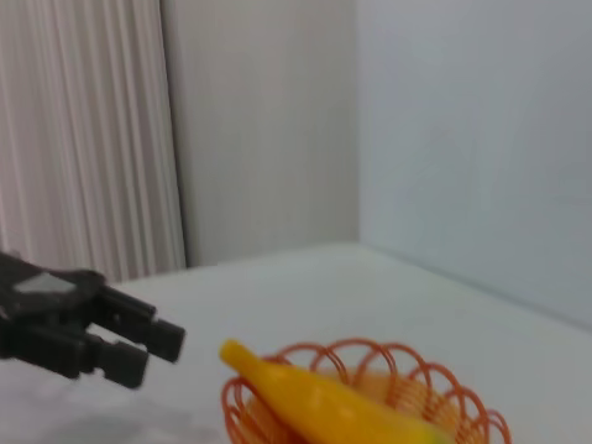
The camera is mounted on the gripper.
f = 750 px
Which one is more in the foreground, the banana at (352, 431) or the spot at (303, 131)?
banana at (352, 431)
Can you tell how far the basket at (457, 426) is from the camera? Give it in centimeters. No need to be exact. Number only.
37
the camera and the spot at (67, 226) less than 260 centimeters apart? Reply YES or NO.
YES.
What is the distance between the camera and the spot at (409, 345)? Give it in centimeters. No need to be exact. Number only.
56
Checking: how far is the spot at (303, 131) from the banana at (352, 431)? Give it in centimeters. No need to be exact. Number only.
75
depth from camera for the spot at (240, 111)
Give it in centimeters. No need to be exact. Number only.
125
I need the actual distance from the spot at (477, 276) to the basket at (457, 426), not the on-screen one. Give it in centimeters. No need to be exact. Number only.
32
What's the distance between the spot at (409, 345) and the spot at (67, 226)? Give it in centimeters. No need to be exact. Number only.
110
